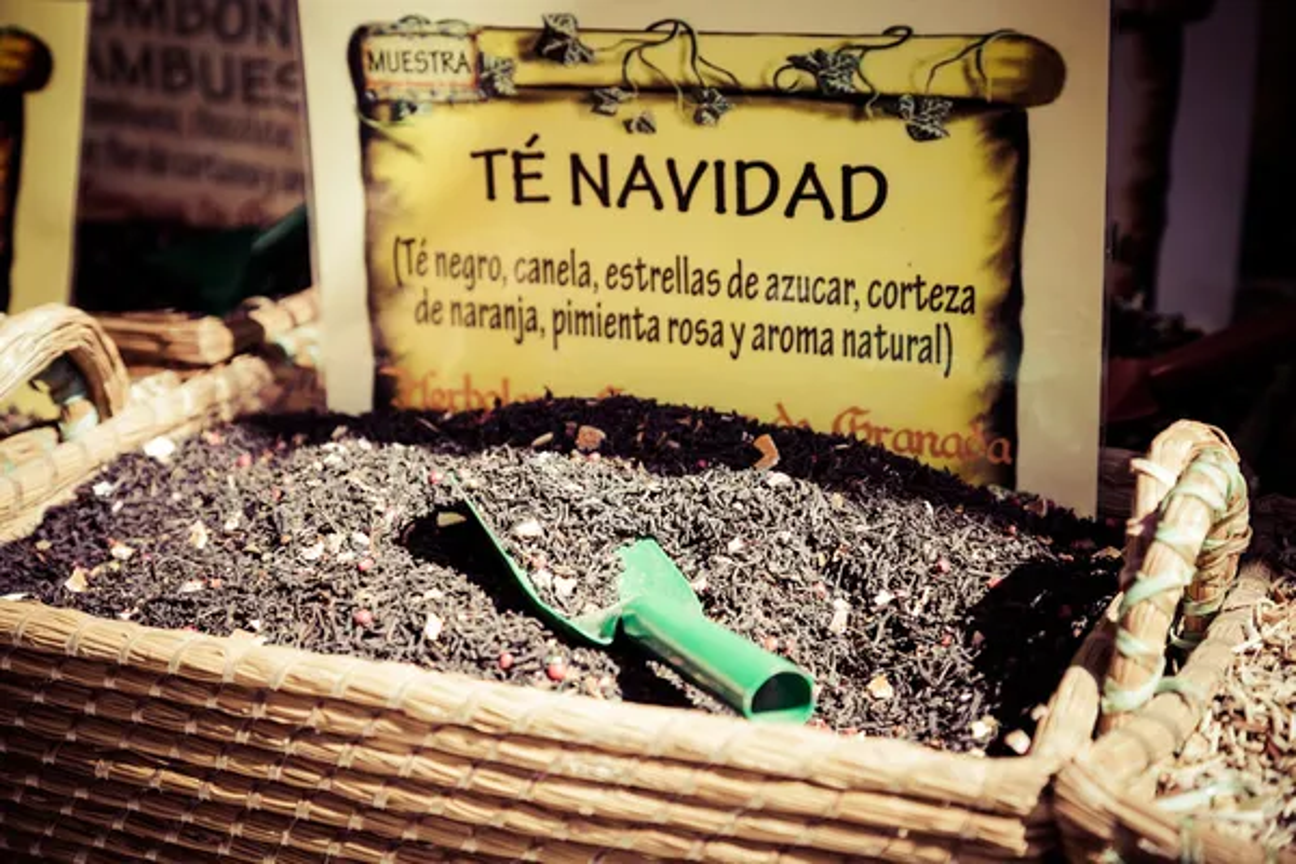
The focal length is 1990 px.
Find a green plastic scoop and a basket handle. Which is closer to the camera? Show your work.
Green plastic scoop: pixel (677, 631), depth ≈ 68.3 cm
Basket handle: pixel (1173, 560), depth ≈ 61.7 cm
Comparison: 61.7 < 68.3
Closer: basket handle
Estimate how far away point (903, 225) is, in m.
0.809
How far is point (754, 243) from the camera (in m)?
0.841
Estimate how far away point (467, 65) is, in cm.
87.6
